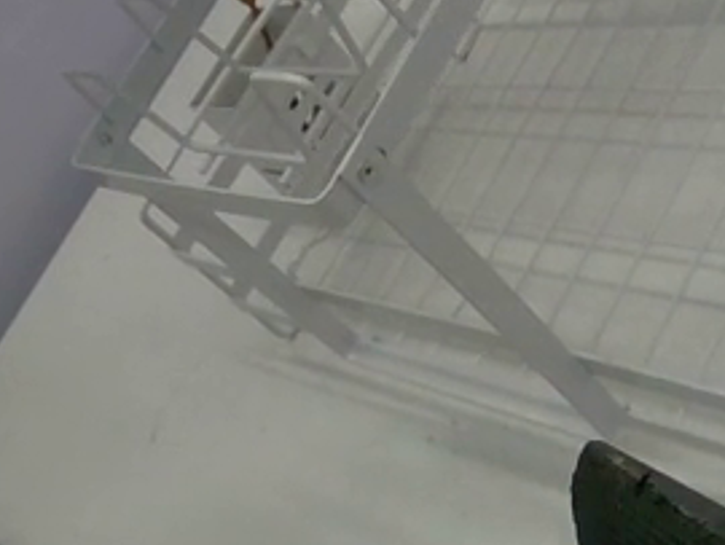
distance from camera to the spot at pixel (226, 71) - 651 mm
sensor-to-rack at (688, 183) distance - 546 mm
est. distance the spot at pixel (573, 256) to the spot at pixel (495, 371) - 74 mm
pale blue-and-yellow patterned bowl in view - 0
